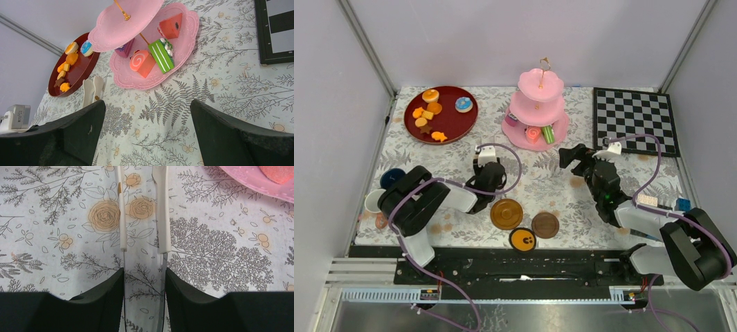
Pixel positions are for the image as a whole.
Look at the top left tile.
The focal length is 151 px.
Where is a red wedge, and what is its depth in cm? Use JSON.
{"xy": [171, 24], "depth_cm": 33.5}
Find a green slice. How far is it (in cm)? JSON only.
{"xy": [161, 54], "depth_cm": 31.9}
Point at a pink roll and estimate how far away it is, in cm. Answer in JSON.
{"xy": [141, 63], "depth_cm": 33.6}
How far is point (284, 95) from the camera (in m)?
0.201
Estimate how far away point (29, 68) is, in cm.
69.5
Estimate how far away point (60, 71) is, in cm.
65.0
